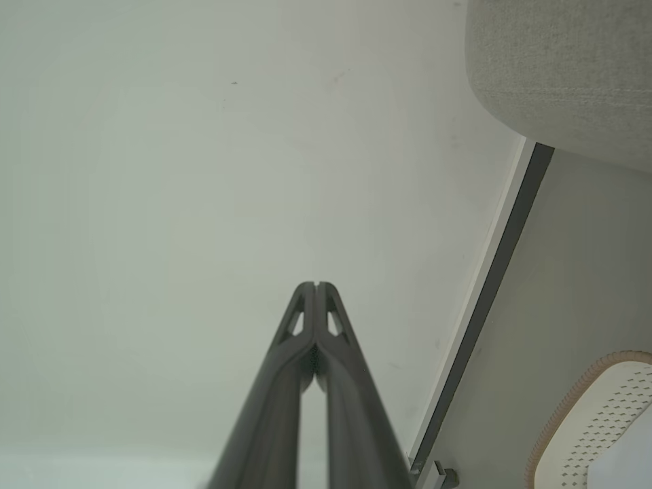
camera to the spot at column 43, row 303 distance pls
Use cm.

67.5 centimetres.

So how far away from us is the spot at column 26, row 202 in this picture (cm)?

58.9 centimetres.

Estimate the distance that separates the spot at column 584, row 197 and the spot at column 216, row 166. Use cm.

64.2 centimetres.

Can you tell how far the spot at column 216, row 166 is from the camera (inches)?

23.9 inches.

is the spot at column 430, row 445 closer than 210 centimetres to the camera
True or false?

True.

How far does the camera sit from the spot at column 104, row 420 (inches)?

32.7 inches.

